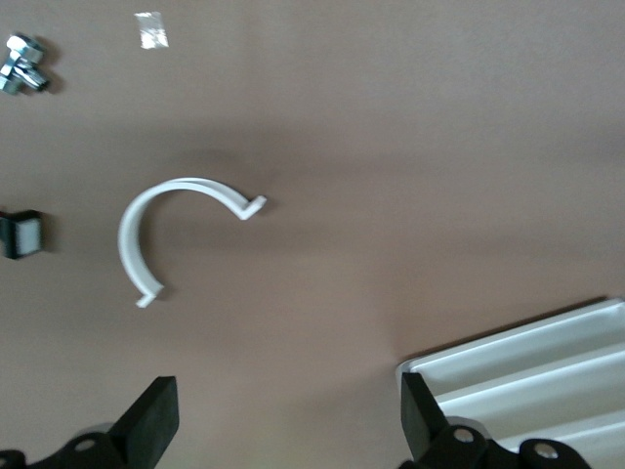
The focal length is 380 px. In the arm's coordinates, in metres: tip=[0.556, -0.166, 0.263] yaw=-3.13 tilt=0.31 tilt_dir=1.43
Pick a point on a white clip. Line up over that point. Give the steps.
White clip: at (131, 234)
Going straight down, the gripper lands at: (317, 202)
Gap right in the picture ≈ -0.207 m
Gap up in the picture ≈ -0.033 m
Picture right, in the arm's axes = (cos(yaw), sin(yaw)) = (cos(-3.13), sin(-3.13)) = (-1.000, -0.012)
Picture up, in the arm's axes = (-sin(yaw), cos(yaw)) = (0.012, -1.000)
Move = gap right × picture right + gap up × picture up = -0.207 × (-1.000, -0.012) + (-0.033) × (0.012, -1.000) = (0.207, 0.035) m
Goal = tip + move = (0.556, -0.166) + (0.207, 0.035) = (0.763, -0.131) m
Distance to move = √(0.207² + 0.035²) = 0.210 m
Already lined up (within 0.02 m)? 0.210 ≥ 0.02, so no
